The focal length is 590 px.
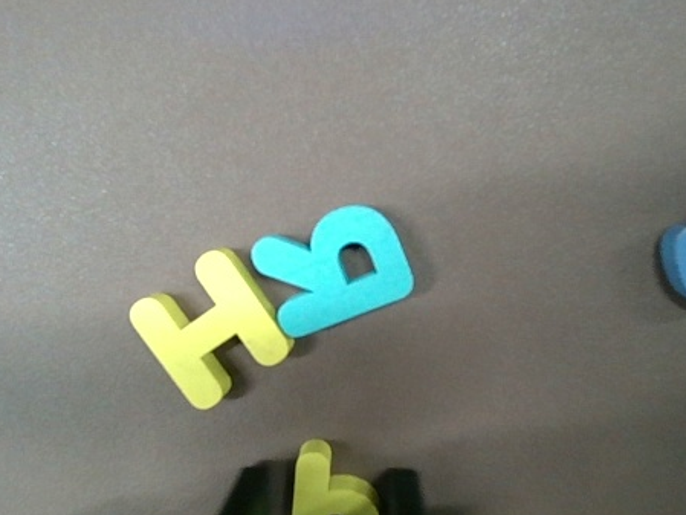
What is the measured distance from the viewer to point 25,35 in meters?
0.147

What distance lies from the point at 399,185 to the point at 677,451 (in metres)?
0.098

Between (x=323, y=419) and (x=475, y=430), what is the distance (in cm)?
3.9

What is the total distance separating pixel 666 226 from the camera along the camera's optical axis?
14.0 cm

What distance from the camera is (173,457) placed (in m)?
0.154

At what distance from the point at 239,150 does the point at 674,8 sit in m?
0.106

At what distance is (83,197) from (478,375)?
0.108 metres

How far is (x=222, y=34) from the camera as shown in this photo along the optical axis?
0.471 ft

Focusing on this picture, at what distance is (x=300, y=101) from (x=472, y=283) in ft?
0.198

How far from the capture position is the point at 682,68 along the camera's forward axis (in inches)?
5.40

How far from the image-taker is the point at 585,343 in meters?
0.144

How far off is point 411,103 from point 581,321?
6.7 cm

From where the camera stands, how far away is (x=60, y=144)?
0.487ft

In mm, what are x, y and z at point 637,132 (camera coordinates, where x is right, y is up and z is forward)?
(70, 30, 139)

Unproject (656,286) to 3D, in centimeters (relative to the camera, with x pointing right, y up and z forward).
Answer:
(7.7, -0.7, 14.2)

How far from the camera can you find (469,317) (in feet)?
0.478

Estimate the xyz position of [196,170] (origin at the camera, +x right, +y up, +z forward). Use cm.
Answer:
(-3.6, 2.1, 14.7)

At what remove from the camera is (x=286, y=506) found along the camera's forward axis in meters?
0.153
